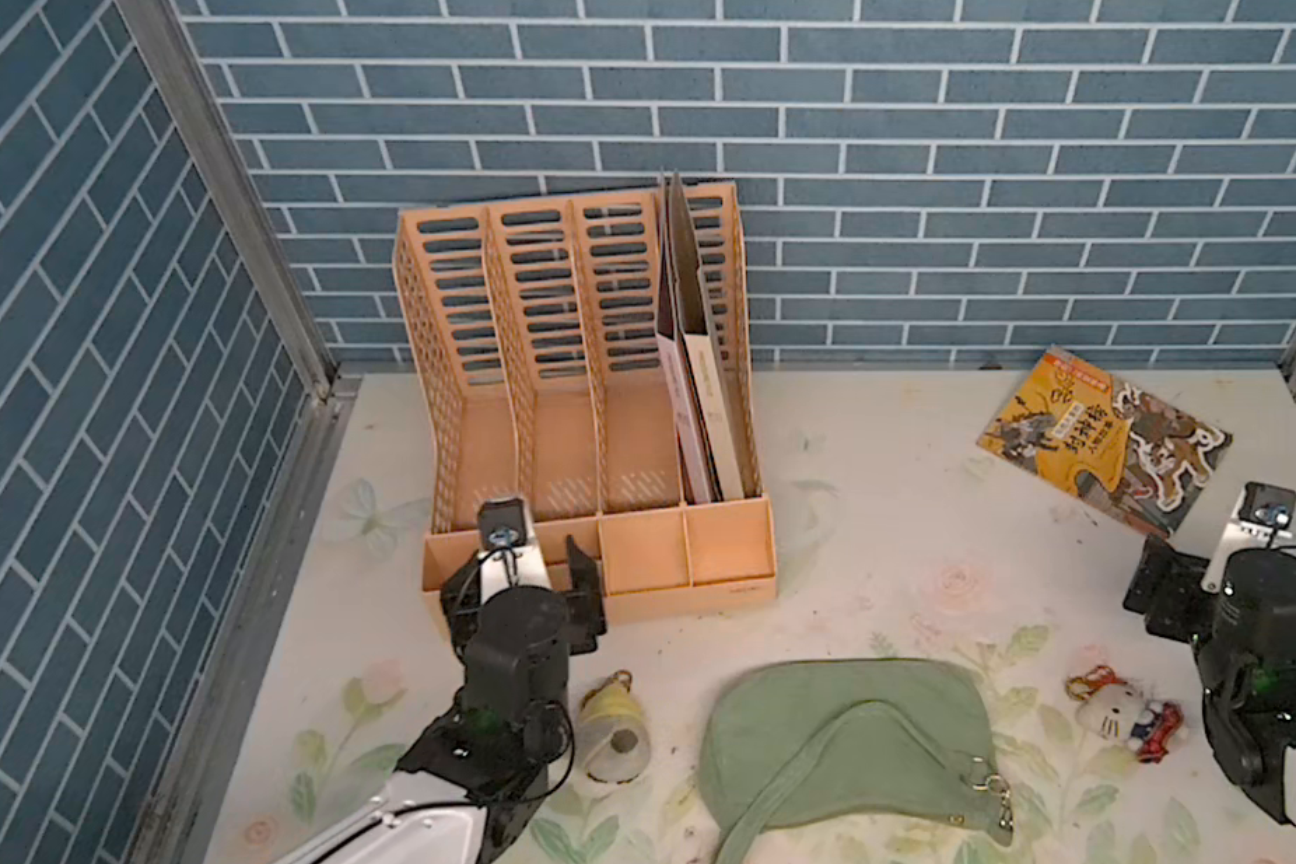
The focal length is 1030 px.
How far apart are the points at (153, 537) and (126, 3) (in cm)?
46.7
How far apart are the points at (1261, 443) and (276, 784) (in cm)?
108.1
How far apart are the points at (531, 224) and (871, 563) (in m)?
0.484
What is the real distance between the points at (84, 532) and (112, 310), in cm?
19.1
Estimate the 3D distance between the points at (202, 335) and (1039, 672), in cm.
89.2
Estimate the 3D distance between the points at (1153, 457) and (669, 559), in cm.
54.7
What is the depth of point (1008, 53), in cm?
96.4
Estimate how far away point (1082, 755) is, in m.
0.930
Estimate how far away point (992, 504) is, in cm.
112.3
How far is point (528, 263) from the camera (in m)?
1.057
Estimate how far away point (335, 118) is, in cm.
100.9
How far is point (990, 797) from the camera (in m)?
0.878
